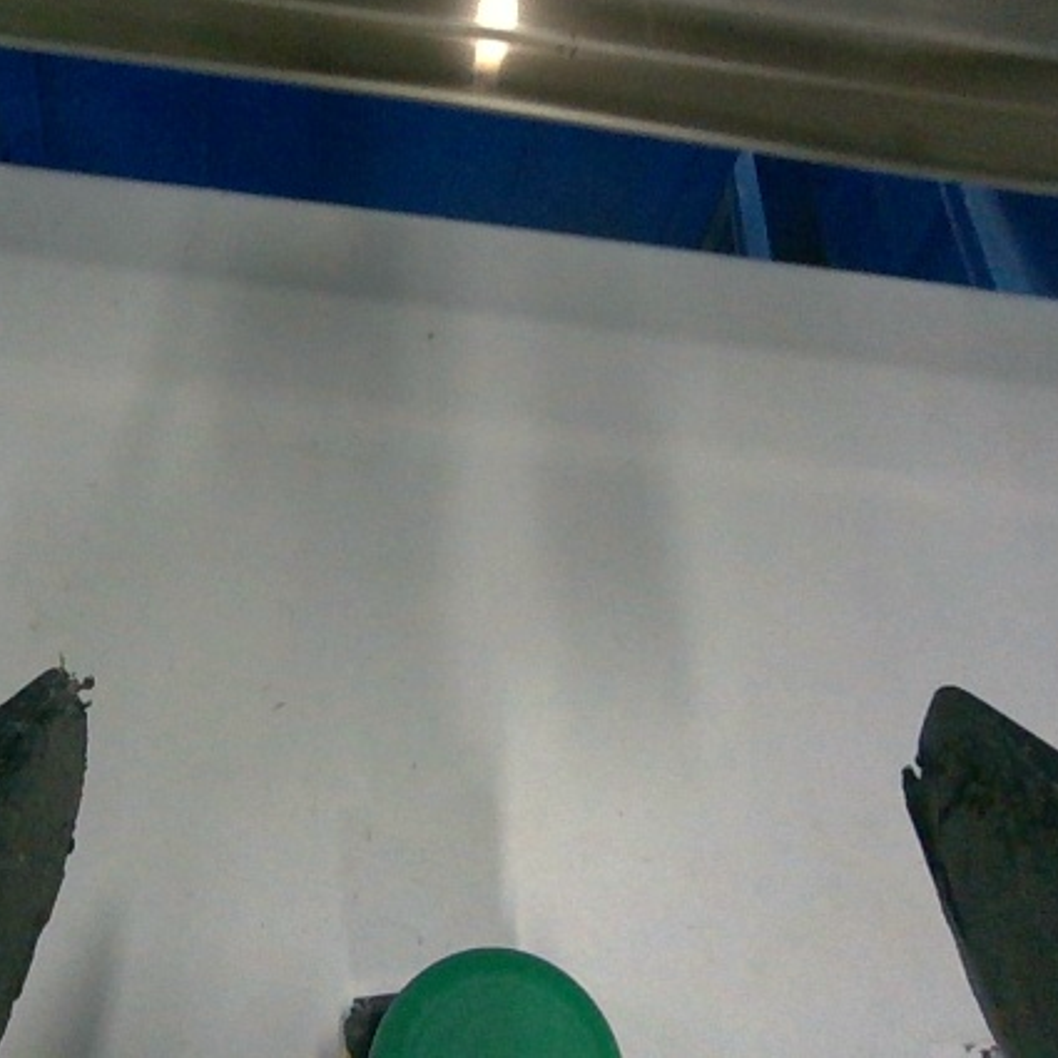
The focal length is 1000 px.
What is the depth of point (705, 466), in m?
0.290
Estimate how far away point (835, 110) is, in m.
0.250
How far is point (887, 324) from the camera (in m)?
0.329
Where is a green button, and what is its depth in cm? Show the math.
Position in the image: (484, 1001)
Endpoints: (392, 1003), (593, 1003)
Span in pixels = 593 - 392 = 201 px
True span ≈ 2.9 cm
Distance from the camera = focal length · true span / span in pixels = 1000 · 2.9 / 201 = 14.4 cm
